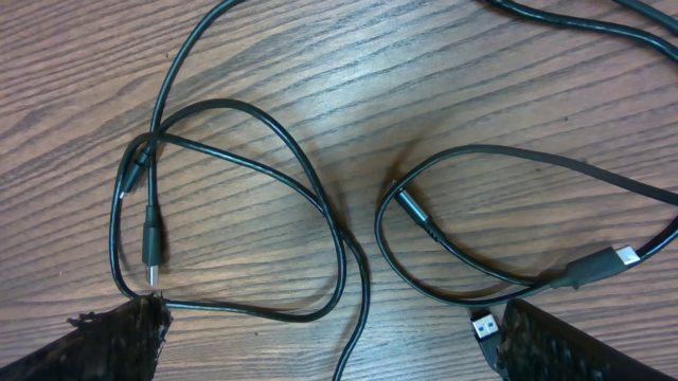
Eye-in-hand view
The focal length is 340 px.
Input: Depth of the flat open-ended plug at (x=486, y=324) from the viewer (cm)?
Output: 19.6 cm.
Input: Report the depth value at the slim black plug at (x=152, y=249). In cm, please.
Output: 21.1 cm.
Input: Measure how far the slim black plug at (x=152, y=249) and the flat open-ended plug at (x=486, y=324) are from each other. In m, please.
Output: 0.204 m.
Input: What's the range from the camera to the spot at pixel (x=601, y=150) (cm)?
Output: 17.6 cm.
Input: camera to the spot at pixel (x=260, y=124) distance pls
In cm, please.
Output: 19.6 cm.
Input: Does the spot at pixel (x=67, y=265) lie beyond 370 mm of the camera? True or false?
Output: False.
